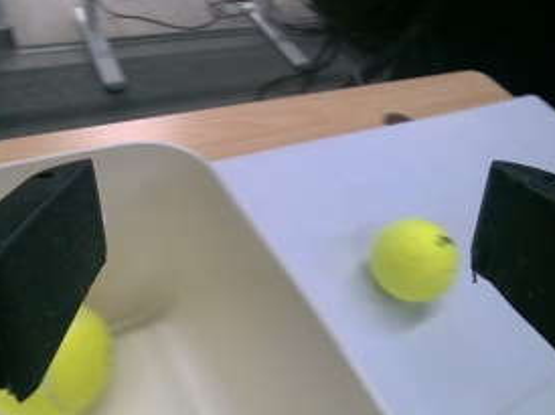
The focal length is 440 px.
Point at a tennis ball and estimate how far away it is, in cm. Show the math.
Pixel: (414, 252)
Endpoints: (371, 260), (458, 260)
Apparent size = 458 - 371 = 87 px
Real size ≈ 6.3 cm
Depth = focal length · real size / apparent size = 440 · 6.3 / 87 = 31.9 cm
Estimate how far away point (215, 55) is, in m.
1.764
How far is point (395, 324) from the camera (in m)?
0.341
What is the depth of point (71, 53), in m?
1.563
